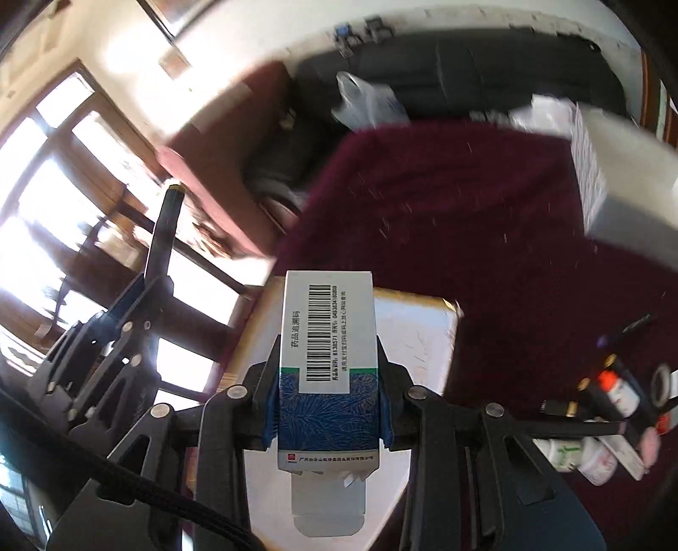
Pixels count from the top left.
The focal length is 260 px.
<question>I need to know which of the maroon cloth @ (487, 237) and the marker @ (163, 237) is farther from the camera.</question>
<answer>the maroon cloth</answer>
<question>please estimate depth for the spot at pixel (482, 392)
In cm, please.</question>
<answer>about 20.8cm</answer>
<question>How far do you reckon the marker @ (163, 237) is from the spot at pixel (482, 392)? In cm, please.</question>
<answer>about 31.0cm</answer>
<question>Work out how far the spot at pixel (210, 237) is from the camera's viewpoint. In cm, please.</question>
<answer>about 149.0cm</answer>
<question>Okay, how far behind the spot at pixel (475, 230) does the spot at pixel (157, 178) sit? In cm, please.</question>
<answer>about 221.6cm</answer>
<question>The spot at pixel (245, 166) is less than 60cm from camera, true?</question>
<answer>no</answer>
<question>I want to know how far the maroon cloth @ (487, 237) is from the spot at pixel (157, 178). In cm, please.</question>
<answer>about 336.7cm</answer>
